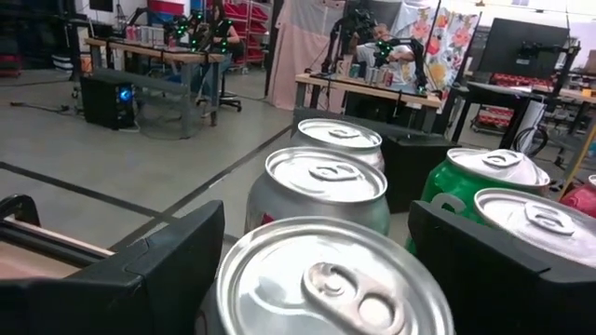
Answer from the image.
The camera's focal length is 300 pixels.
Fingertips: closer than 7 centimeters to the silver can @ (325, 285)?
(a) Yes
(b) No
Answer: (a)
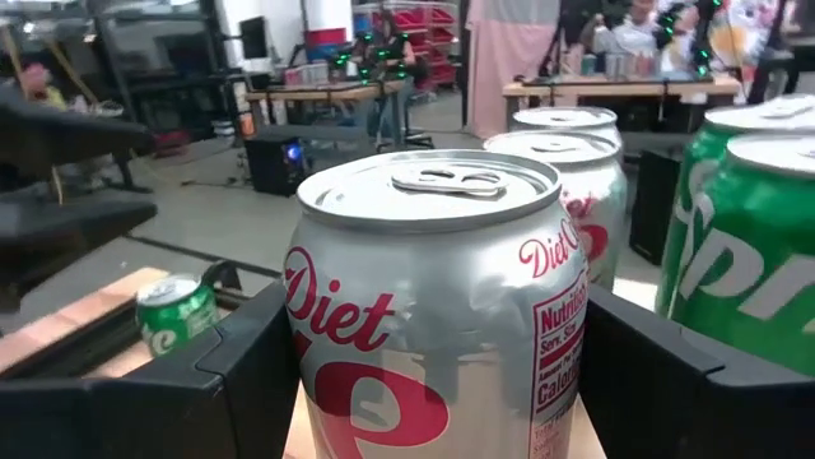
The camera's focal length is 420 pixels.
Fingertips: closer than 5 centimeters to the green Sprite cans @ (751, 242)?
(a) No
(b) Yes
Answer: (a)
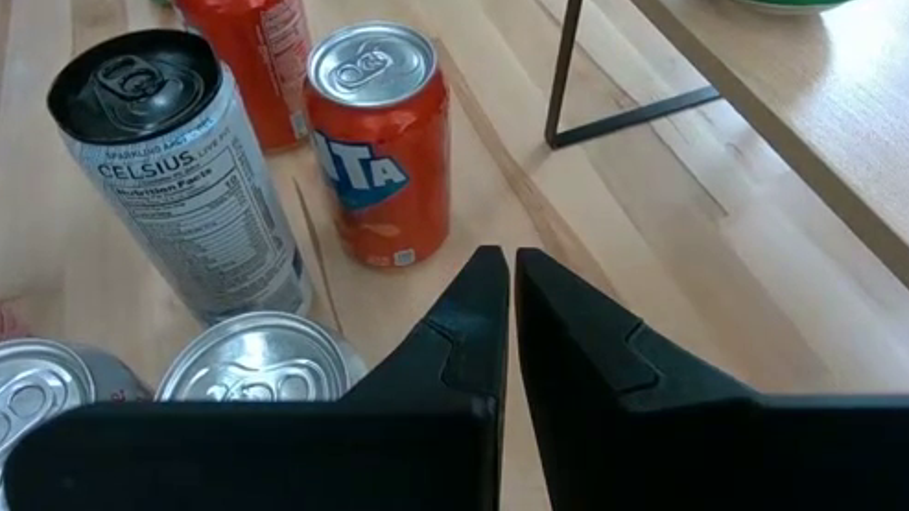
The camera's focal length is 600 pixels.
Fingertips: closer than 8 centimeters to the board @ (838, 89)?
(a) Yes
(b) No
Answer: (b)
